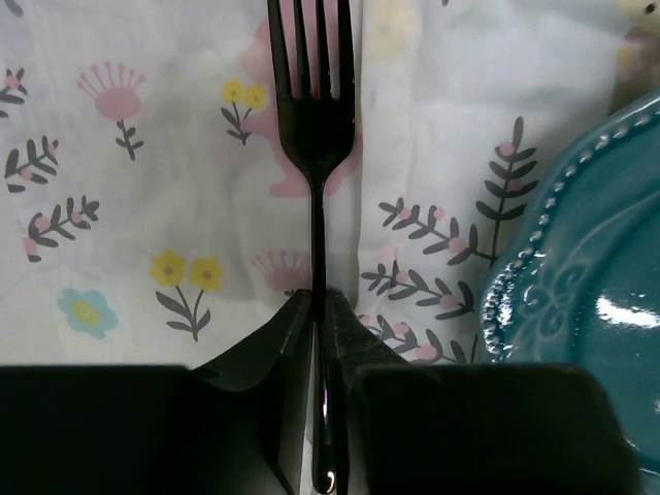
Operator: Which one's further back, the placemat at (124, 206) or the fork at (315, 134)? Answer in a sentence.
Robot: Looking at the placemat at (124, 206) and the fork at (315, 134), the one further back is the placemat.
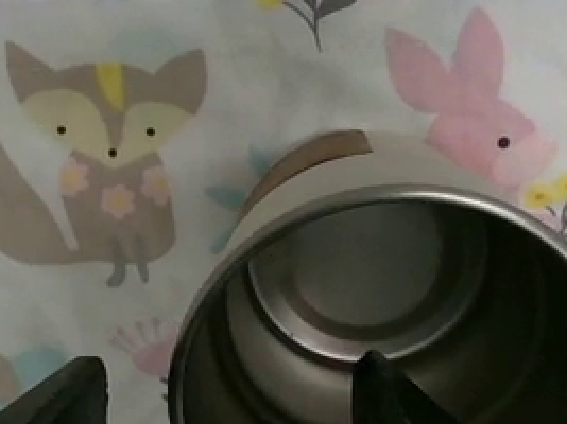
Operator: Which one's further back, the spot at (531, 376) or the spot at (224, 71)? Answer in a sentence.
Robot: Looking at the spot at (531, 376) and the spot at (224, 71), the one further back is the spot at (224, 71).
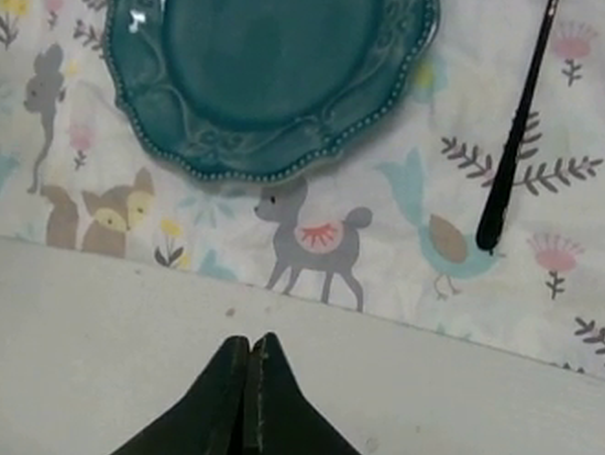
Operator: Which one's further back, the spot at (54, 366) or the spot at (523, 94)? Answer in a sentence.
Robot: Looking at the spot at (54, 366) and the spot at (523, 94), the one further back is the spot at (54, 366).
